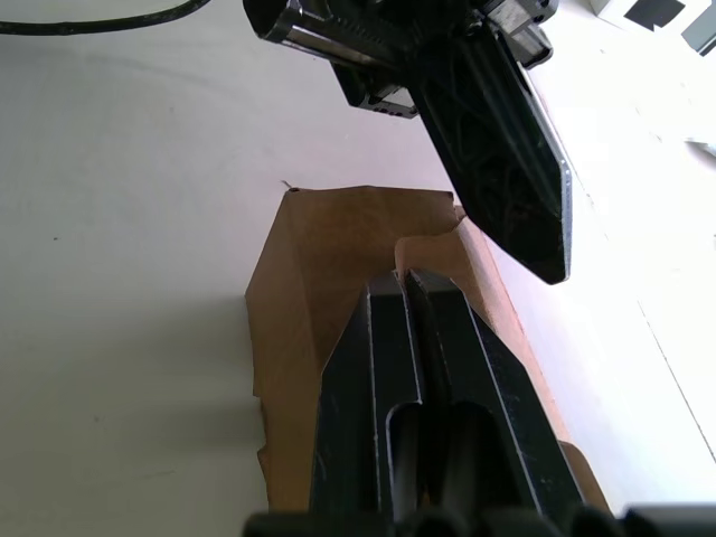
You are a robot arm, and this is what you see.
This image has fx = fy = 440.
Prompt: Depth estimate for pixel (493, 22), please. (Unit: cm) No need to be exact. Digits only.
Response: 12

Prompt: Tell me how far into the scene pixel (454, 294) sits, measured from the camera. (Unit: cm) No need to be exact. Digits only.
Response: 9

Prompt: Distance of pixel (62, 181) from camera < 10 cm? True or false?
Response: False

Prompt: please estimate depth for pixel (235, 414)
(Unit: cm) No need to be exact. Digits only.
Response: 14

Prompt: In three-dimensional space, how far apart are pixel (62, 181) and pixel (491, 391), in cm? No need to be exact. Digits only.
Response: 17

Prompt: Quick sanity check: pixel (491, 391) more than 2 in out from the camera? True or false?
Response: True

